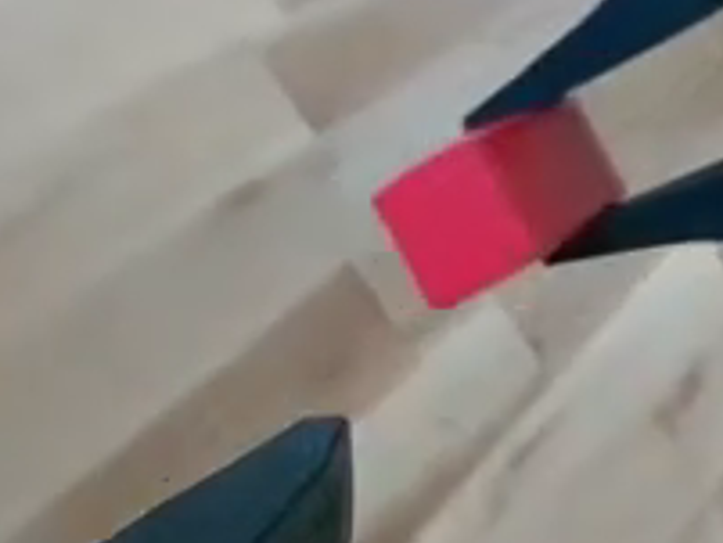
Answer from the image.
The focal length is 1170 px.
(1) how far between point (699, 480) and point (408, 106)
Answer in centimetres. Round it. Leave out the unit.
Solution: 21
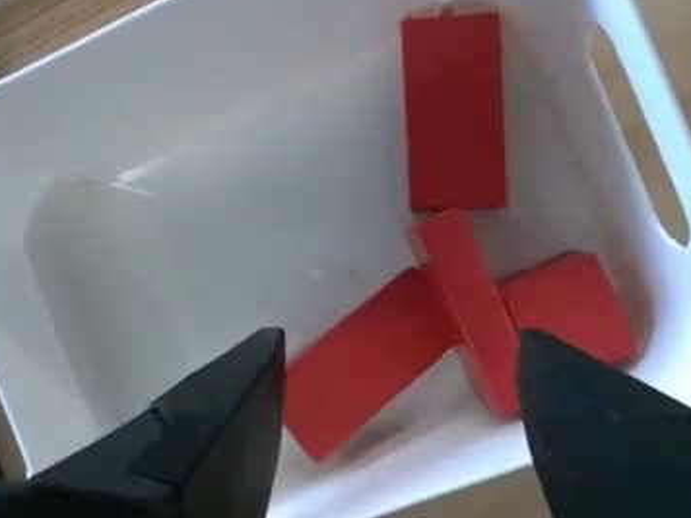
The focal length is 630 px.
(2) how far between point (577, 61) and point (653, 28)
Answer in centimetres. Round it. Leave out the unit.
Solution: 3
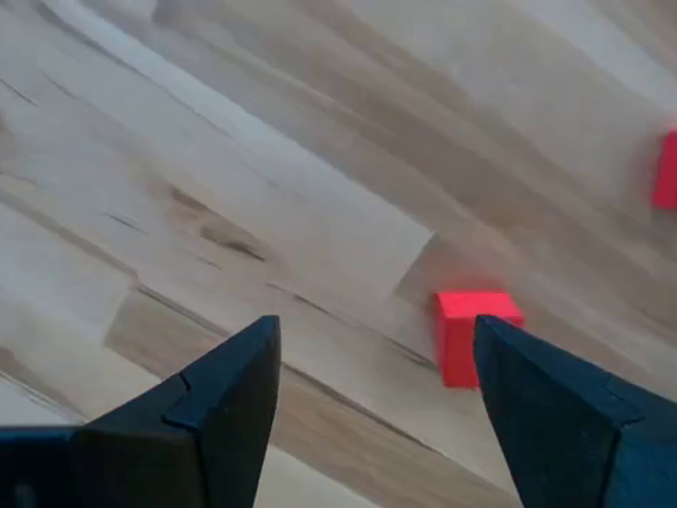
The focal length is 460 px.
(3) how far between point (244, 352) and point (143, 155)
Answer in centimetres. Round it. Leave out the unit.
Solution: 15
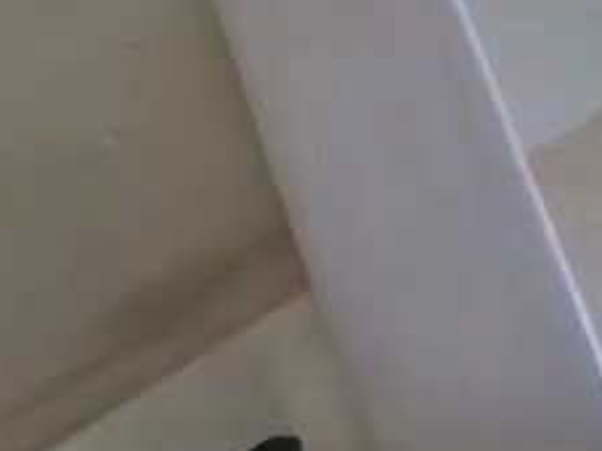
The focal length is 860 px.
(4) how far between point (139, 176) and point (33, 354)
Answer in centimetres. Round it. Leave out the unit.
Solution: 3
